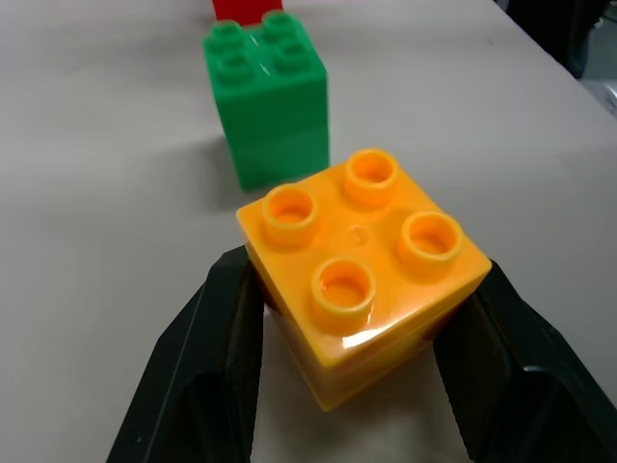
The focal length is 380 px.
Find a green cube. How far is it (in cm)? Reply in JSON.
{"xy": [270, 97], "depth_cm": 10.1}
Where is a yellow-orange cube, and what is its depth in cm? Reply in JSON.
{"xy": [362, 270], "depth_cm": 6.5}
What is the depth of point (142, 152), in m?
0.136
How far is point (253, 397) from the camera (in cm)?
7.8
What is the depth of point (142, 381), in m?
0.059
